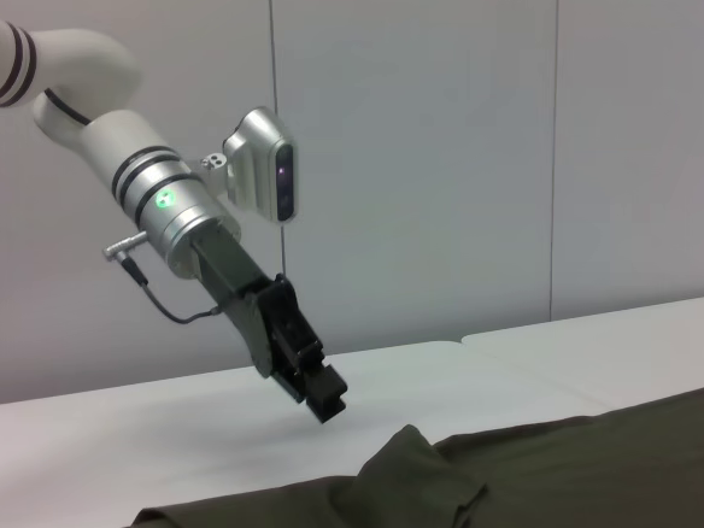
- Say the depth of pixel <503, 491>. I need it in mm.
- 510 mm
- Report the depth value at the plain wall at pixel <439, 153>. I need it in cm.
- 93.7 cm
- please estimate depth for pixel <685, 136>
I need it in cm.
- 105.5 cm
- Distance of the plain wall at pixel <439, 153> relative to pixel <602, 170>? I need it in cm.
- 25.0 cm
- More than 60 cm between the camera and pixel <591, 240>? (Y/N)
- Y
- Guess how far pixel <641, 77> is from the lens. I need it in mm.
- 1016 mm
